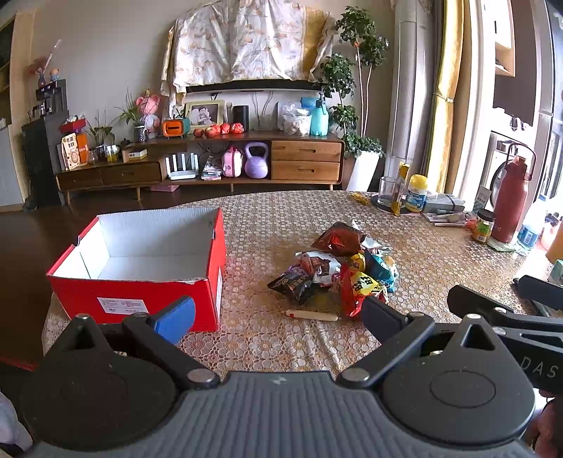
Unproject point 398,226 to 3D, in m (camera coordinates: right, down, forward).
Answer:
(0.331, -0.024, 0.674)

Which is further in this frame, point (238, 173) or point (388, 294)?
point (238, 173)

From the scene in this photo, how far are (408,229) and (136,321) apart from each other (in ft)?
2.318

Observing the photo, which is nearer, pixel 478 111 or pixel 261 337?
pixel 261 337

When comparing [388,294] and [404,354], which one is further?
[388,294]

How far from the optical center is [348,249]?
0.487m

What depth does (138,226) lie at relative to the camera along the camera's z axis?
49.0 cm

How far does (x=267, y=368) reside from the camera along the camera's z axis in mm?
321

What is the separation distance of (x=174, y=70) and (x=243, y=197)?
153.6cm

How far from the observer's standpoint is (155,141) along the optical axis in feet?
5.921

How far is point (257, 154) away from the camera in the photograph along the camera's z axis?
1.885 meters

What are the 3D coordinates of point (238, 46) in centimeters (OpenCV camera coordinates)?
(-29.2, -137.4, 155.6)

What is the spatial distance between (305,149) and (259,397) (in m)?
1.869

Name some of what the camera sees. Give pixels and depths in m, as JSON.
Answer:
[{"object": "red box", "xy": [140, 268], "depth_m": 0.489}, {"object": "bench", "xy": [440, 254], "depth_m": 0.558}]

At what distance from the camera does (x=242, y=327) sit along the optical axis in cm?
38.3

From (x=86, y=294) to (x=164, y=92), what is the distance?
6.345ft

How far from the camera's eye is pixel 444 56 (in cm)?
119.6

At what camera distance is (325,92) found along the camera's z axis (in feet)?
5.602
